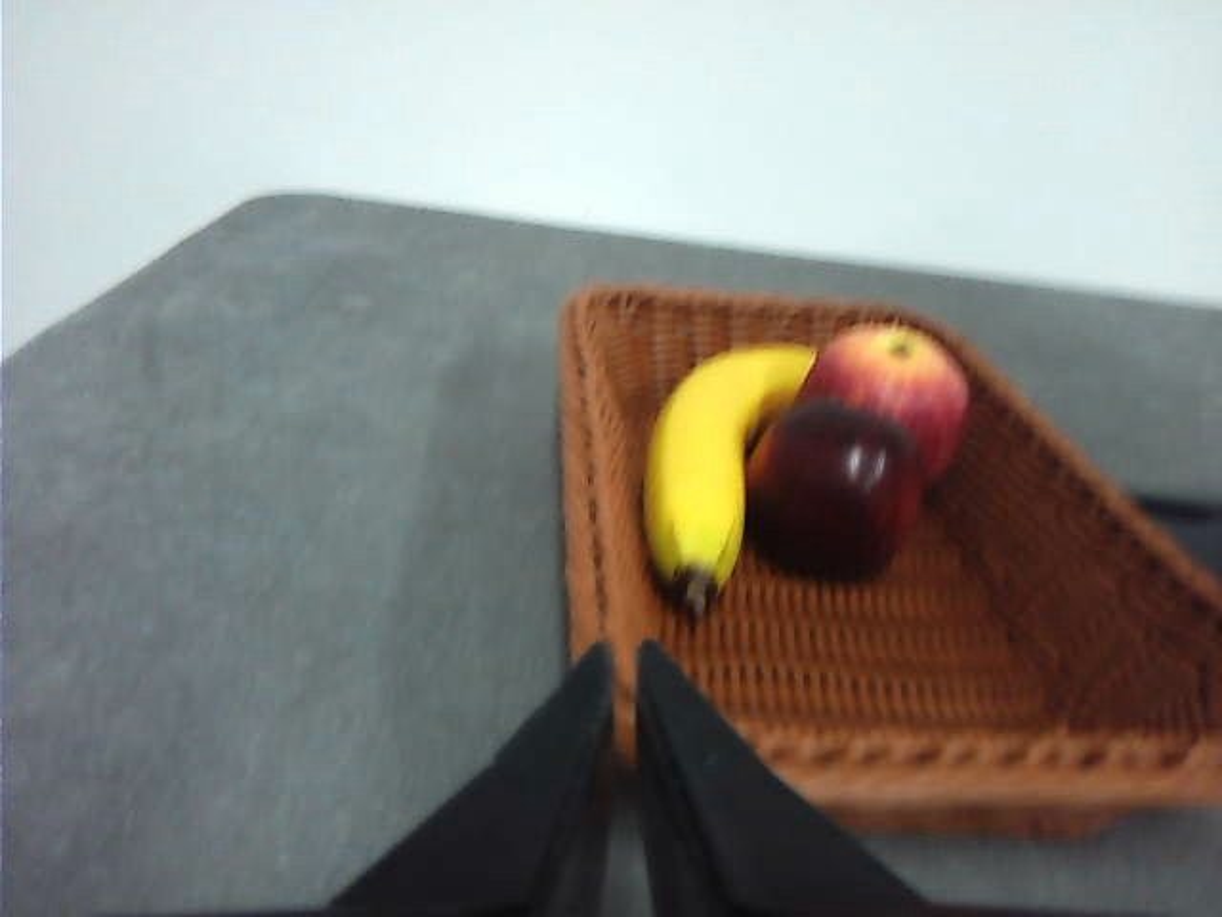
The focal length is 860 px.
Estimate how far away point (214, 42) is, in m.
0.66
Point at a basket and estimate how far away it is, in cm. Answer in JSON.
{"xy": [993, 767], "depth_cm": 20.2}
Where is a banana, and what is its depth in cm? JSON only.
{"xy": [705, 469], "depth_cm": 32.3}
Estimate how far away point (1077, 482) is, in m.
0.32
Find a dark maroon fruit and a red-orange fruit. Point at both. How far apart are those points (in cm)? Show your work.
Dark maroon fruit: pixel (839, 488), depth ≈ 31.0 cm
Red-orange fruit: pixel (888, 383), depth ≈ 35.1 cm
Difference in the image plane ≈ 5.1 cm
Depth difference = 35.1 - 31.0 = 4.1 cm
Total distance = √(difference in the image plane² + depth difference²) = √(5.1² + 4.1²) = 6.5 cm
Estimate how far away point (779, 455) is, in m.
0.33
